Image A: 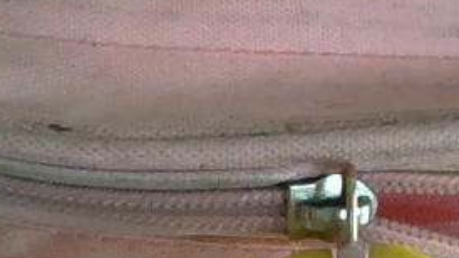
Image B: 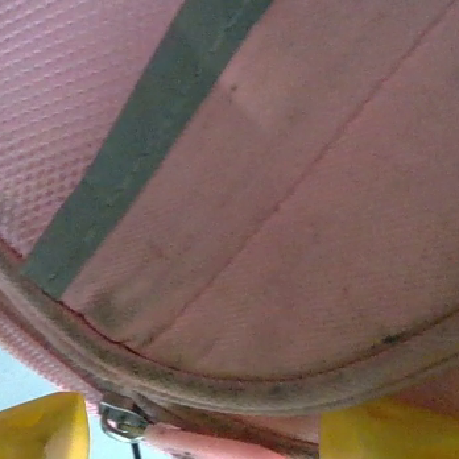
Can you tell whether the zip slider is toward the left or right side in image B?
Left
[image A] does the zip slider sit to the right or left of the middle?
Right
